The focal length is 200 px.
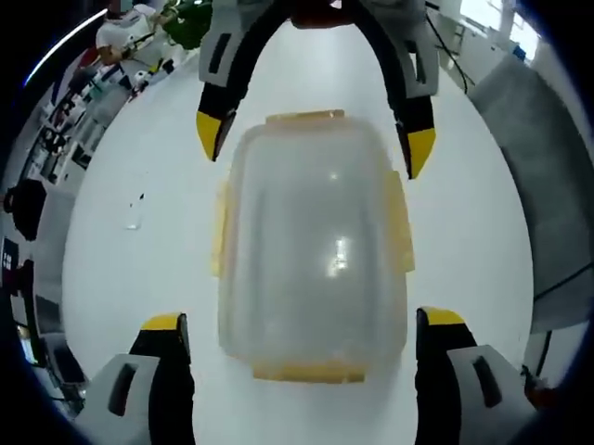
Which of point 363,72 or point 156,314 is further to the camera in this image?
point 363,72

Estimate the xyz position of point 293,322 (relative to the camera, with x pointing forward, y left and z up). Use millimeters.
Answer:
(159, 7, -88)

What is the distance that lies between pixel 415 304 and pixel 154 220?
0.332 meters

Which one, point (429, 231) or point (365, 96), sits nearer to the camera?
point (429, 231)

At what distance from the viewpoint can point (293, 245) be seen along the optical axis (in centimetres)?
18.0

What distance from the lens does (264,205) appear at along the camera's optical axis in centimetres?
19.8

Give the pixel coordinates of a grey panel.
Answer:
[548, 185]

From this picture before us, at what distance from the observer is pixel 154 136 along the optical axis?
0.967 feet

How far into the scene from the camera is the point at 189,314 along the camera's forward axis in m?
0.175

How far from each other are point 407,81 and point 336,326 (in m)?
0.188

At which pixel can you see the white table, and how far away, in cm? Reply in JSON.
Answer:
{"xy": [139, 278], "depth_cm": 19.8}

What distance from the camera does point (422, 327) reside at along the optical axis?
7.6cm

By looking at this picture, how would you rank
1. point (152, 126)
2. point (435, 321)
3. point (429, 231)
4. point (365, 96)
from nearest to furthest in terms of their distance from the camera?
point (435, 321) < point (429, 231) < point (365, 96) < point (152, 126)

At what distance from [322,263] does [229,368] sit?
149 millimetres

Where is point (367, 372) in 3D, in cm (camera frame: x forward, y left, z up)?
(13.5, -6.0, -13.7)

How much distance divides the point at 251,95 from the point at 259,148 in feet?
0.458

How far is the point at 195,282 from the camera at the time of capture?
0.609 feet

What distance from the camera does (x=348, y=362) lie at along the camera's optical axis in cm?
14.0

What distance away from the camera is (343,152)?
0.203 m

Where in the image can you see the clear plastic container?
[316,250]
